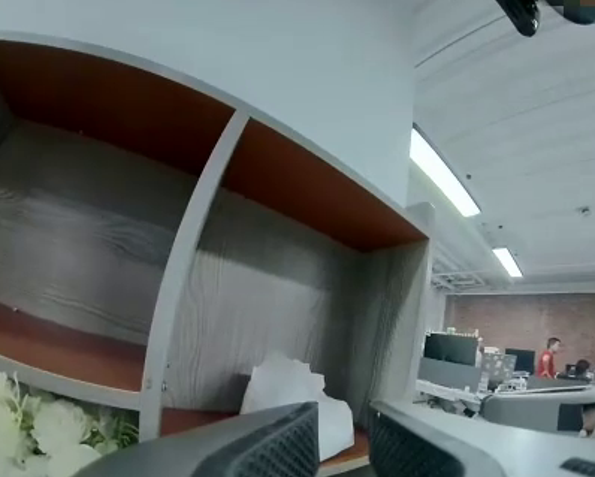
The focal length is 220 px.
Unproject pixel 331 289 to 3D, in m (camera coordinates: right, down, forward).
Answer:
(0.049, 0.075, 0.327)

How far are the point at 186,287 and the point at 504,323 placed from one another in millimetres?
5277

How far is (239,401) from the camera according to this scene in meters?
0.231

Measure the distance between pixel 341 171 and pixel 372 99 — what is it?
0.408m

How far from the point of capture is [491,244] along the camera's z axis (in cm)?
264.2

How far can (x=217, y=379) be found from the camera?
0.229 metres

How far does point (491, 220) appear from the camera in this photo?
2.304m

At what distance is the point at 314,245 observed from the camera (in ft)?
1.082

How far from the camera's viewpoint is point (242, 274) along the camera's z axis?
274 mm

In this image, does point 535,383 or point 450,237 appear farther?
point 450,237

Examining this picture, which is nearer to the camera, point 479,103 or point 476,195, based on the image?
point 479,103

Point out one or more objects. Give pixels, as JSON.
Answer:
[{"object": "pale crumpled pack", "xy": [289, 395]}]

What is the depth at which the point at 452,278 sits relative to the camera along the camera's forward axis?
3.683m

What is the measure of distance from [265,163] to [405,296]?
0.225 m

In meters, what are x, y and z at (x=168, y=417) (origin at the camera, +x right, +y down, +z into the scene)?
(-0.140, 0.168, 0.171)

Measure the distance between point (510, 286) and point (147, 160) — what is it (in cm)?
542.8

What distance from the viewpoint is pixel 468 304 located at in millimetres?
3848

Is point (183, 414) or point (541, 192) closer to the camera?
point (183, 414)
